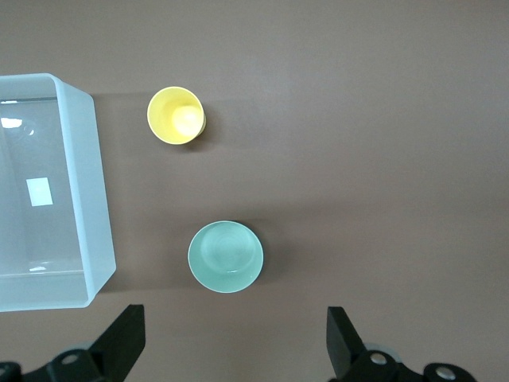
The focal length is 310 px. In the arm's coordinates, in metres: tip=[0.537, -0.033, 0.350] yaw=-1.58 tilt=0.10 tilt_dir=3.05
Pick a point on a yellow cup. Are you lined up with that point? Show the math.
Yellow cup: at (176, 115)
Where the gripper would land: (252, 191)
Error right in the image ≈ -0.119 m
Error up in the image ≈ 0.126 m
Image right, in the arm's axes = (cos(yaw), sin(yaw)) = (cos(-1.58), sin(-1.58)) = (-0.009, -1.000)
Image up, in the arm's axes = (-sin(yaw), cos(yaw)) = (1.000, -0.009)
Move = error right × image right + error up × image up = -0.119 × (-0.009, -1.000) + 0.126 × (1.000, -0.009) = (0.127, 0.118) m
New position = tip + move = (0.537, -0.033) + (0.127, 0.118) = (0.664, 0.085) m
Distance to move = √(0.127² + 0.118²) = 0.173 m
Lined up (within 0.02 m)? 0.173 ≥ 0.02, so no
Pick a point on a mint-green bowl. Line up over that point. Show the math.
Mint-green bowl: at (225, 255)
Where the gripper would land: (252, 191)
Error right in the image ≈ -0.050 m
Error up in the image ≈ -0.112 m
Image right, in the arm's axes = (cos(yaw), sin(yaw)) = (cos(-1.58), sin(-1.58)) = (-0.009, -1.000)
Image up, in the arm's axes = (-sin(yaw), cos(yaw)) = (1.000, -0.009)
Move = error right × image right + error up × image up = -0.050 × (-0.009, -1.000) + (-0.112) × (1.000, -0.009) = (-0.112, 0.051) m
New position = tip + move = (0.537, -0.033) + (-0.112, 0.051) = (0.425, 0.018) m
Distance to move = √((-0.112)² + 0.051²) = 0.123 m
Lined up before the move (within 0.02 m)? 0.123 ≥ 0.02, so no
